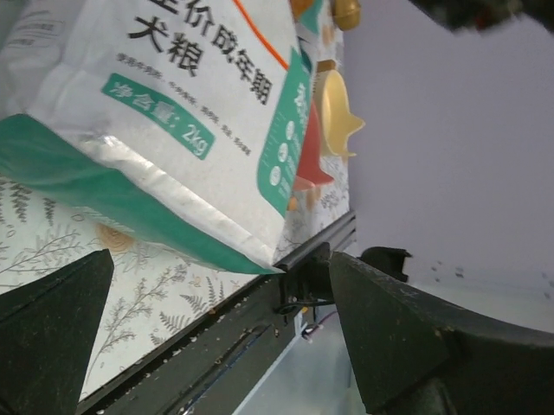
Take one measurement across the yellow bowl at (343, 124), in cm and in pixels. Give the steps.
Actual size ≈ 13.1 cm
Opposite edges: (334, 70), (344, 155)
Size in the image = √((344 - 334)² + (155 - 70)²) = 86 px
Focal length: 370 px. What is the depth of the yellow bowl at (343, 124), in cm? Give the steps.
Distance = focal length · actual size / size in the image = 370 · 13.1 / 86 = 56.4 cm
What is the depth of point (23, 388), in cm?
8.5
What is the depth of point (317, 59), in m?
0.648
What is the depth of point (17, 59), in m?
0.150
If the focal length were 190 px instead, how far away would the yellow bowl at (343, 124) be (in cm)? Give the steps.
Distance = focal length · actual size / size in the image = 190 · 13.1 / 86 = 28.9 cm
